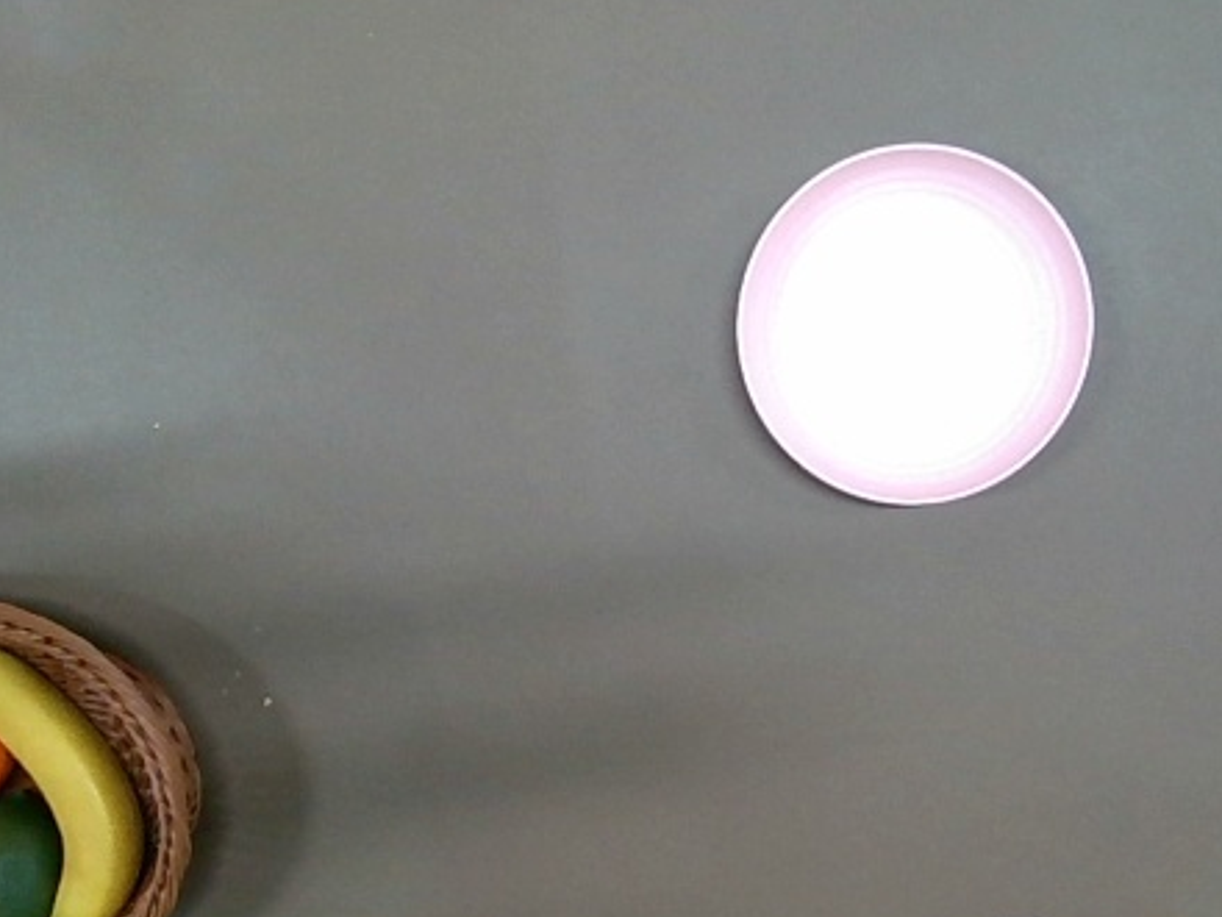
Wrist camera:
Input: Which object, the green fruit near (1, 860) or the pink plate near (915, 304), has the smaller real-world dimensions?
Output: the green fruit
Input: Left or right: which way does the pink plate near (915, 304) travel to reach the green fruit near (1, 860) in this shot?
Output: left
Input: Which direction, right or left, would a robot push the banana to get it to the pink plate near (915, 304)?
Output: right
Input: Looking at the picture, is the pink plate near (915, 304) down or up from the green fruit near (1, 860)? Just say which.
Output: up
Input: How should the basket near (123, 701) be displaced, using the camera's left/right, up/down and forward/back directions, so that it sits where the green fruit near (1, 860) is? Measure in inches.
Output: left by 3.2 inches, down by 3.7 inches, forward by 0.7 inches
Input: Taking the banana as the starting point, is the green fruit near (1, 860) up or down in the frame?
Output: down
